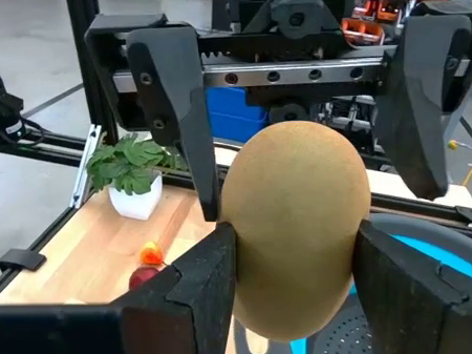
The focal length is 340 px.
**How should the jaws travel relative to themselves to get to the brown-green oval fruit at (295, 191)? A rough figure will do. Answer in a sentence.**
The move is 0 millimetres to the right, 17 millimetres up and 6 millimetres back.

